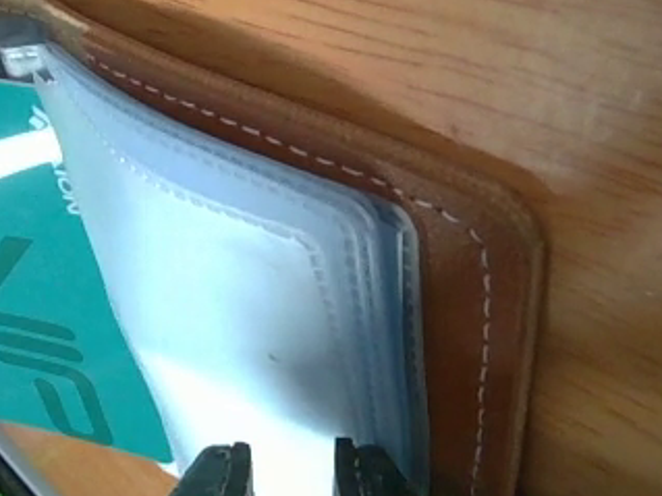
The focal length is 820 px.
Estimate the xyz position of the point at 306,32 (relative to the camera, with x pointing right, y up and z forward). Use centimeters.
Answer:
(-0.2, 1.9, 7.0)

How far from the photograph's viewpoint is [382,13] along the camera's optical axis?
6.2cm

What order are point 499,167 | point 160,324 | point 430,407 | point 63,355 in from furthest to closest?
point 63,355
point 160,324
point 430,407
point 499,167

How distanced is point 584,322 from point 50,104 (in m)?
0.068

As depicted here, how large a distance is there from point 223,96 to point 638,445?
0.049 metres

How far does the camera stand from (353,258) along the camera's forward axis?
0.073m

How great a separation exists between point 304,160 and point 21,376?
0.315 feet

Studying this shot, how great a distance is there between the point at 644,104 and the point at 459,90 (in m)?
0.014

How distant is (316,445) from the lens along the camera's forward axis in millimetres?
101

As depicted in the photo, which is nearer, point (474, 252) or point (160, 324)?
point (474, 252)

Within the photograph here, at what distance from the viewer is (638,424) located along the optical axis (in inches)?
2.69

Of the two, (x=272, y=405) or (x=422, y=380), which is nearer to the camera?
(x=422, y=380)

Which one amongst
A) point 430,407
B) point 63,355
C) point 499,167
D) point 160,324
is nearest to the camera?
point 499,167

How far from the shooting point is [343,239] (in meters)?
0.073

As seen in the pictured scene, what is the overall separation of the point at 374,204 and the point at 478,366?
1.8 centimetres

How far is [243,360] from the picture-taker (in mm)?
101

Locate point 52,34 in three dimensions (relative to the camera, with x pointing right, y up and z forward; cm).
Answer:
(-3.4, 2.6, 9.7)

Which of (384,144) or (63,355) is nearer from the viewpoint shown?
(384,144)

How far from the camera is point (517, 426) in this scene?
0.078m

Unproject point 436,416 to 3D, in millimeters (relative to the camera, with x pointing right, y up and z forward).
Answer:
(11, -17, 84)

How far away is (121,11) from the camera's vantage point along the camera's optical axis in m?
0.091

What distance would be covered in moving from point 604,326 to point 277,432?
0.053 metres

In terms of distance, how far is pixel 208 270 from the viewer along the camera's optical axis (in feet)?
0.305
